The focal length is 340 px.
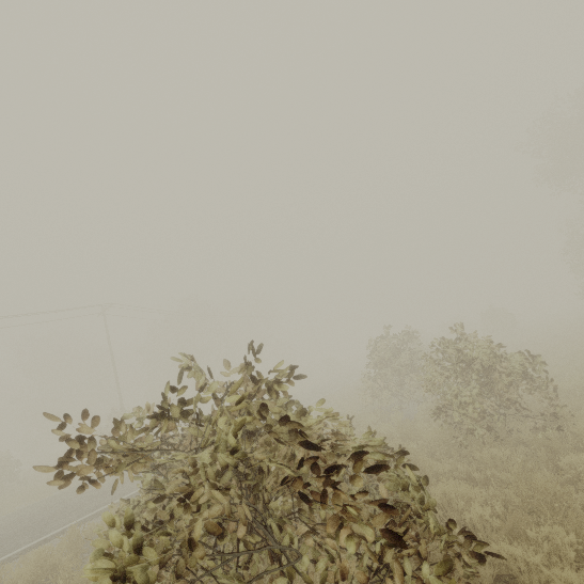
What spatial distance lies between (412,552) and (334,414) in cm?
128

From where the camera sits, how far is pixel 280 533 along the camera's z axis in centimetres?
310

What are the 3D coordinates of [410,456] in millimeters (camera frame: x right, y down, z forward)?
(3007, 4244, 8701)

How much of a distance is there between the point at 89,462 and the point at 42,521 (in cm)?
1281

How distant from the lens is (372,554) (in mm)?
2641

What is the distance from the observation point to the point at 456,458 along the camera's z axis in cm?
811

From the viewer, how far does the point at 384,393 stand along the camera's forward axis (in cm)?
1544

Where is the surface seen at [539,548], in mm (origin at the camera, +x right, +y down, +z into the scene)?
(3311, 3461, 4596)

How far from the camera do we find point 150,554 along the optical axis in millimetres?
2379

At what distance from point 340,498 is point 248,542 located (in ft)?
5.64

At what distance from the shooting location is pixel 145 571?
7.47 feet

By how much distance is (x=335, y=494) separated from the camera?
2423mm

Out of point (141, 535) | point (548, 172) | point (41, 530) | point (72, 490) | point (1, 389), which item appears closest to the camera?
point (141, 535)

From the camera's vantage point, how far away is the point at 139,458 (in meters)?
3.00

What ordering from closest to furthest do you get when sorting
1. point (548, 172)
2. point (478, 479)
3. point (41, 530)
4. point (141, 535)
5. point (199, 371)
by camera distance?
point (141, 535), point (199, 371), point (478, 479), point (41, 530), point (548, 172)

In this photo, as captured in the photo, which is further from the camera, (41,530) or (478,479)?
(41,530)

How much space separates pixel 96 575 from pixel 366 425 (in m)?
12.0

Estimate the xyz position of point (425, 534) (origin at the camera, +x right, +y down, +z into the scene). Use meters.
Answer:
(1.24, 2.27, 3.15)

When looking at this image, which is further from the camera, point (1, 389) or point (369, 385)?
point (1, 389)

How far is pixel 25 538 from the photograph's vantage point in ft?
33.0

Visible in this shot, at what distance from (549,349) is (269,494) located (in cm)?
2129

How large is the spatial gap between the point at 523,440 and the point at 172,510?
8.09 meters

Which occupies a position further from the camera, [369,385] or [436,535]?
[369,385]
